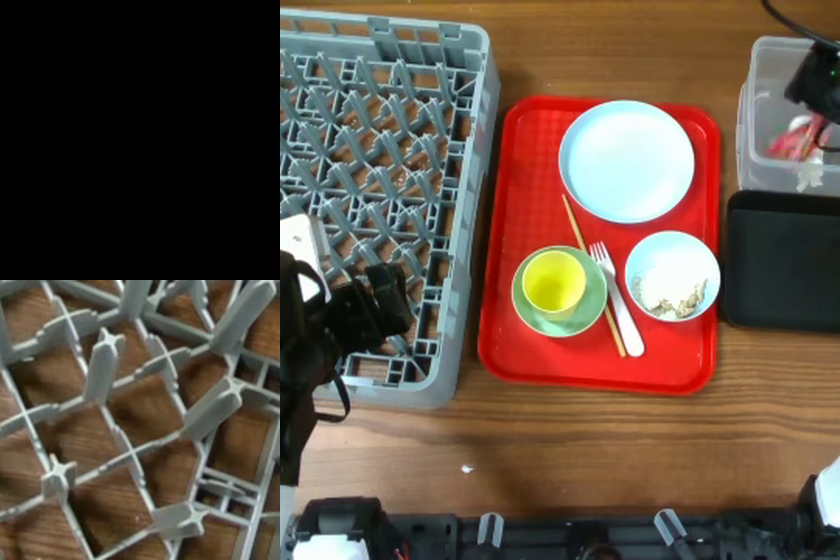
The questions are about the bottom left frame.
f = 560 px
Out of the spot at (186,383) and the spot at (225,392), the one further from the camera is the spot at (186,383).
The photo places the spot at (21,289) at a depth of 12.1 inches.
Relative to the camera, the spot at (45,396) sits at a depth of 11.9 inches.
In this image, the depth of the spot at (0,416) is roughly 11.6 inches.
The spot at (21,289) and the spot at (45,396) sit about 2.3 inches from each other.
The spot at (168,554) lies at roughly 11.3 inches from the camera.
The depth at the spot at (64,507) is 10.9 inches.
